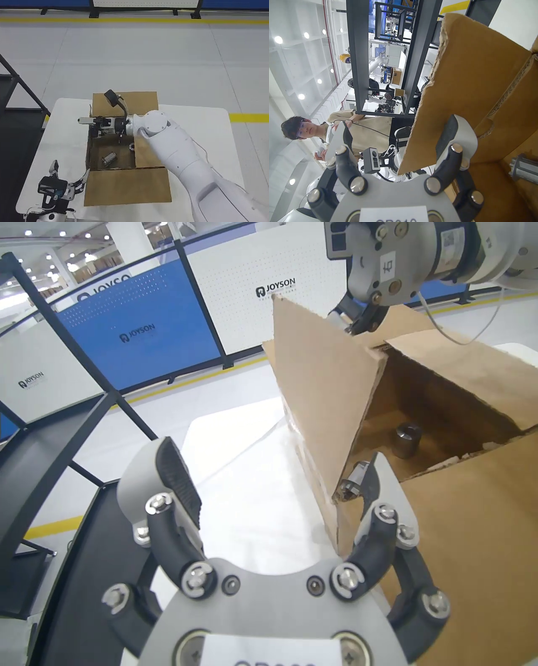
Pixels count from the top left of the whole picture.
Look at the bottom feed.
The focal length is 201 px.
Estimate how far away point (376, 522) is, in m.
0.08
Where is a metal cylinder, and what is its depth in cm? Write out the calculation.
Pixel: (407, 441)
Edges: (400, 458), (411, 423)
Size in the image = sqrt((411 - 400)**2 + (458 - 423)**2) = 37 px
Actual size ~ 6.3 cm
Depth = focal length * actual size / size in the image = 201 * 6.3 / 37 = 34.2 cm
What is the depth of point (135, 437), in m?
1.73
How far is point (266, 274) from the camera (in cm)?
182.6
